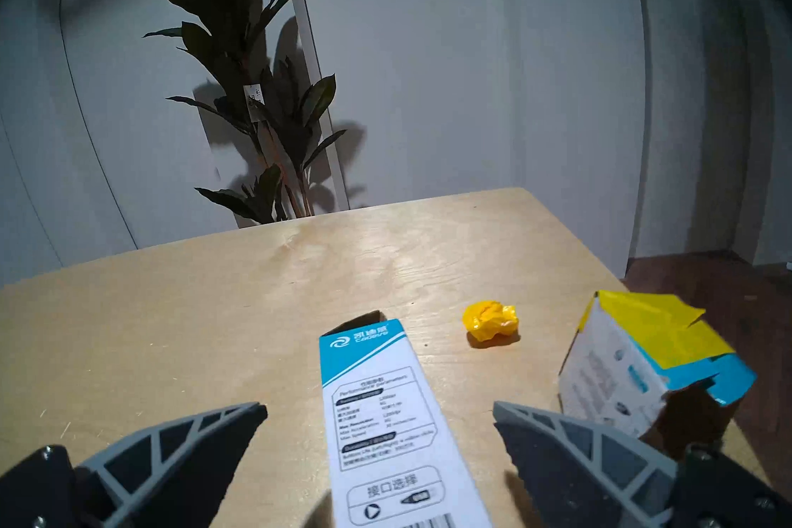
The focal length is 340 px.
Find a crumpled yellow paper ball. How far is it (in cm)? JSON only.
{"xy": [491, 326], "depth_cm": 21.0}
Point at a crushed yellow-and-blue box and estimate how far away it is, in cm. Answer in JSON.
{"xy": [648, 369], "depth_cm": 10.5}
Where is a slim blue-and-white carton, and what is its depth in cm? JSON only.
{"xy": [393, 462], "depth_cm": 11.3}
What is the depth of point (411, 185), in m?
1.602
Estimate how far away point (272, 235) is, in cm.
49.7
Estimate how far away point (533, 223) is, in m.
0.368
